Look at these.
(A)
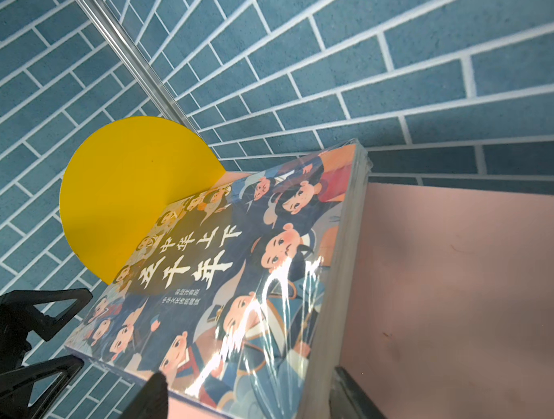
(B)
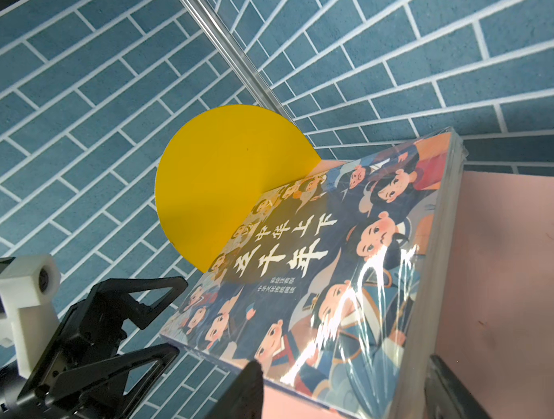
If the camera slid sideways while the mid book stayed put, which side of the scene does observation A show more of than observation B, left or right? Right.
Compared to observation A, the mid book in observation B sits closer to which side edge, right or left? Right.
